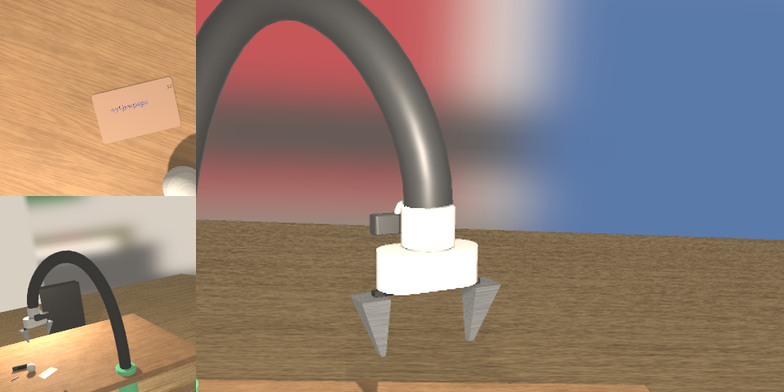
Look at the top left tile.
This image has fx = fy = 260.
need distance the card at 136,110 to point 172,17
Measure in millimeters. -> 101 mm
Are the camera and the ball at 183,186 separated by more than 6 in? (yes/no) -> Yes
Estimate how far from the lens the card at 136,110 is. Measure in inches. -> 10.6 in
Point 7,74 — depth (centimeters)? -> 28.1 cm
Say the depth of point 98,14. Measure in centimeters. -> 26.9 cm
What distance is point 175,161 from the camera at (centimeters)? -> 26.7 cm
